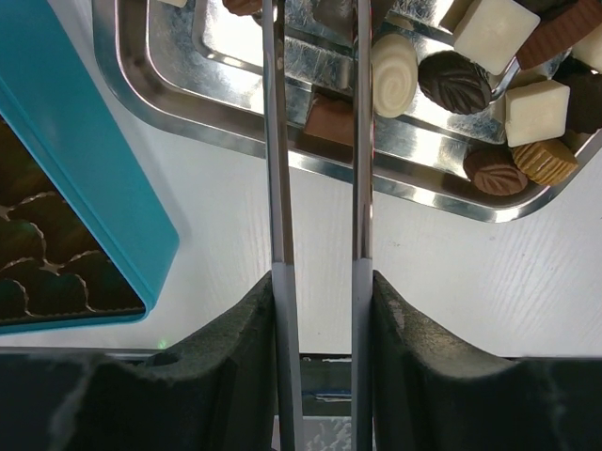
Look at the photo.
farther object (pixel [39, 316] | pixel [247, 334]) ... Pixel [39, 316]
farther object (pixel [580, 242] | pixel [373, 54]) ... Pixel [580, 242]
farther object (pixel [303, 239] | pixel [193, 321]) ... Pixel [193, 321]
